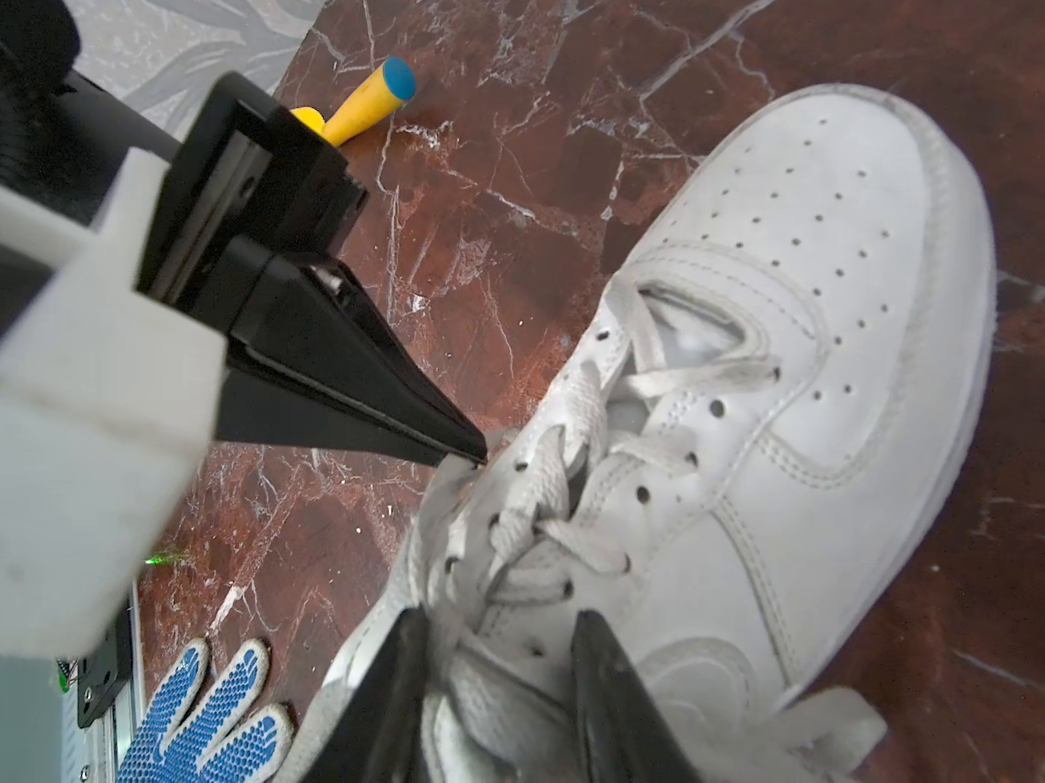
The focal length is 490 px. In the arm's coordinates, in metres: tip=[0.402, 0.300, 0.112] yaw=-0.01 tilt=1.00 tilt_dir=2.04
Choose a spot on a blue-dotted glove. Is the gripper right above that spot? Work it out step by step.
Blue-dotted glove: at (190, 751)
Going straight down, the gripper lands at: (489, 632)
Offset right in the image ≈ -0.299 m
Offset up in the image ≈ -0.089 m
Image right, in the arm's axes = (cos(yaw), sin(yaw)) = (cos(-0.01), sin(-0.01)) = (1.000, -0.010)
Image up, in the arm's axes = (-sin(yaw), cos(yaw)) = (0.010, 1.000)
Move = offset right × image right + offset up × image up = -0.299 × (1.000, -0.010) + (-0.089) × (0.010, 1.000) = (-0.300, -0.086) m
Target = tip + move = (0.402, 0.300) + (-0.300, -0.086) = (0.102, 0.214) m
Length of the move = √((-0.300)² + (-0.086)²) = 0.312 m
Lined up (within 0.02 m)? 0.312 ≥ 0.02, so no
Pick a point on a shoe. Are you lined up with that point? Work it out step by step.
Shoe: at (712, 495)
Going straight down, the gripper lands at: (489, 632)
Offset right in the image ≈ 0.037 m
Offset up in the image ≈ 0.023 m
Image right, in the arm's axes = (cos(yaw), sin(yaw)) = (cos(-0.01), sin(-0.01)) = (1.000, -0.010)
Image up, in the arm's axes = (-sin(yaw), cos(yaw)) = (0.010, 1.000)
Move = offset right × image right + offset up × image up = 0.037 × (1.000, -0.010) + 0.023 × (0.010, 1.000) = (0.037, 0.023) m
Target = tip + move = (0.402, 0.300) + (0.037, 0.023) = (0.439, 0.323) m
Length of the move = √(0.037² + 0.023²) = 0.044 m
Lined up (within 0.02 m)? 0.044 ≥ 0.02, so no
